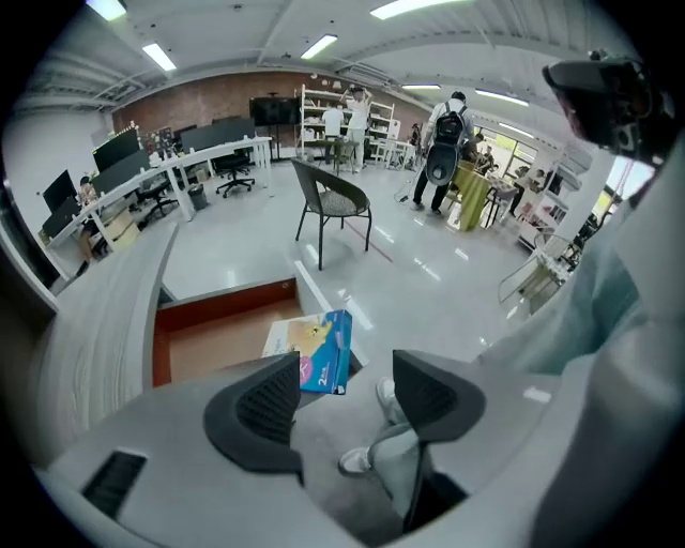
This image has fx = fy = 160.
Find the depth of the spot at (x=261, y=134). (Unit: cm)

Approximately 321.0 cm.

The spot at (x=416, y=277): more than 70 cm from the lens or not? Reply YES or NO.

YES.

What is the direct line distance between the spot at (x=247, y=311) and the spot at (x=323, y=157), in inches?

Approximately 194.9 in.

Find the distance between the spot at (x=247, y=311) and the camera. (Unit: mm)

Approximately 264 mm.

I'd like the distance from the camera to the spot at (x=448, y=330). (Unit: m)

Approximately 0.916 m.

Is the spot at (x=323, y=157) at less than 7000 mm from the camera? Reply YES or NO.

YES.

